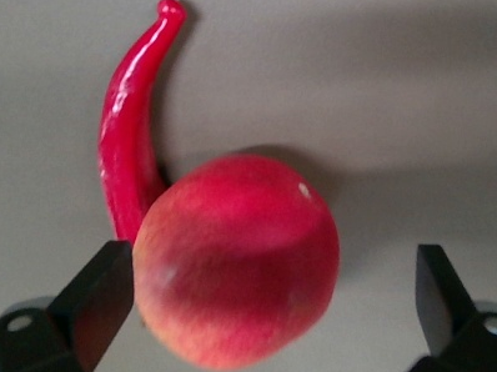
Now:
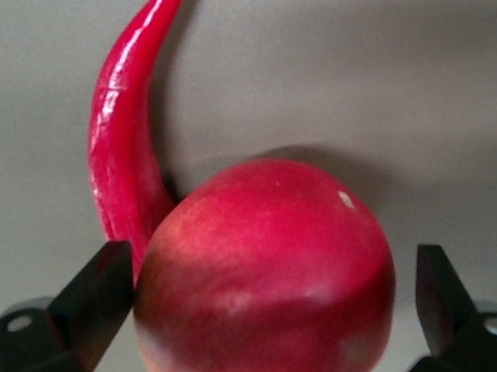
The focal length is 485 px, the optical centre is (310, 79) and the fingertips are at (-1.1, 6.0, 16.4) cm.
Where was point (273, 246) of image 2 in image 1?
[242, 221]
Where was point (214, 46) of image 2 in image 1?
[207, 60]
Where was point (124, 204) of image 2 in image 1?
[125, 185]
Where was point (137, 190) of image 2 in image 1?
[137, 174]
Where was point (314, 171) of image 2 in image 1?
[281, 166]
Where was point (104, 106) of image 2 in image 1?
[114, 105]
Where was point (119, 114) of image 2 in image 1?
[126, 112]
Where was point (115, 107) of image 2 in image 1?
[123, 106]
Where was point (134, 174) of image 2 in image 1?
[135, 160]
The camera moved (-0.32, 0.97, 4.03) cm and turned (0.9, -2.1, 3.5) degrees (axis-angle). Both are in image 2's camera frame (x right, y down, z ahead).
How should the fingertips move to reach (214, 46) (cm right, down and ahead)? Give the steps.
Match in image 1: (207, 60)
Lens distortion: small
Without the rotation = (207, 60) rotated by (-0.9, 2.1, -3.5) degrees = (225, 73)
Shift in y = 73 - 46 = 27 px
Pixels from centre = 73 - 79 = -6 px
Depth = (focal length × move down - pixels from centre × move ahead) / shift = (485 × 0.97 - (-6) × 4.03) / 27 = (470.45 - (-24.18)) / 27 = 494.63 / 27 = 18.3 cm
Right of the camera = (x - centre x) × depth / focal length = (214 - 310) × 18.3 / 485 = -3.6 cm
Down from the camera = (y - centre y) × depth / focal length = (46 - 79) × 18.3 / 485 = -1.2 cm
Offset = (right, down, depth) - fingertips = (-3.6, -1.2, 18.3) - (-1.1, 6.0, 16.4) = (-2.5, -7.2, 1.9) cm
Would closing now pinch that exact spot? no
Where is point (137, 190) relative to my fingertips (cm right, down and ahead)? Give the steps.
Match in image 1: (137, 174)
Lens distortion: small
Without the rotation = (137, 174) rotated by (-0.9, 2.1, -3.5) degrees = (163, 191)
Shift in x = 163 - 137 = 26 px
Pixels from centre = 163 - 310 = -147 px
Depth = (focal length × move right - pixels from centre × move ahead) / shift = (485 × (-0.32) - (-147) × 4.03) / 26 = (-155.2 - (-592.41)) / 26 = 437.21 / 26 = 16.8 cm
Right of the camera = (x - centre x) × depth / focal length = (137 - 310) × 16.8 / 485 = -6.0 cm
Down from the camera = (y - centre y) × depth / focal length = (190 - 79) × 16.8 / 485 = 3.8 cm
Offset = (right, down, depth) - fingertips = (-6.0, 3.8, 16.8) - (-1.1, 6.0, 16.4) = (-4.9, -2.2, 0.4) cm
Would closing now pinch that exact spot? no
